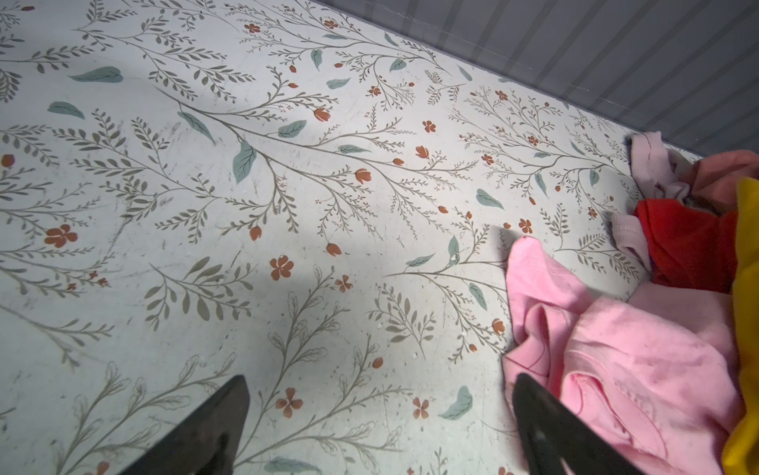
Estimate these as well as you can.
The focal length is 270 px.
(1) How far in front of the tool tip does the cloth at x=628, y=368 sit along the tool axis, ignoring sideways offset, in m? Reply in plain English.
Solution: Along where the gripper points, the separation between its tips and the cloth at x=628, y=368 is 0.074 metres.
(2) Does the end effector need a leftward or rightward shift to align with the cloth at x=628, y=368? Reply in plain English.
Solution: To center on the cloth at x=628, y=368, the arm must translate right.
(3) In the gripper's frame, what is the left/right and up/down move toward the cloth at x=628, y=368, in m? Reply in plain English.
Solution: To line the gripper up with the cloth at x=628, y=368 in its own frame, it should move 0.189 metres to the right and 0.084 metres down.
